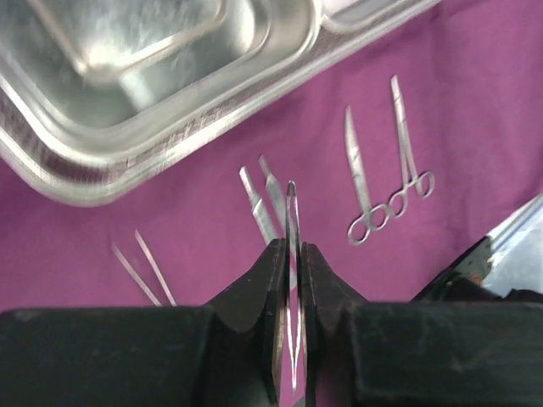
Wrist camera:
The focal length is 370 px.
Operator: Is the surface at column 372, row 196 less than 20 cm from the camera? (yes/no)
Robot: No
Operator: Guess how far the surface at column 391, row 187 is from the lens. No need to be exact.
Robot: Depth: 36 cm.
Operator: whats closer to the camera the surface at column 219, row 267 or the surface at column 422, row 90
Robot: That would be the surface at column 219, row 267.
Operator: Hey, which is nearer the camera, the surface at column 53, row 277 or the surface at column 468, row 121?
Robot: It's the surface at column 53, row 277.
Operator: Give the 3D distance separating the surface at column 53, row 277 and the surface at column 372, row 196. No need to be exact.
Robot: Roughly 26 cm in a straight line.
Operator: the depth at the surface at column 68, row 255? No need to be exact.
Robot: Maybe 23 cm.
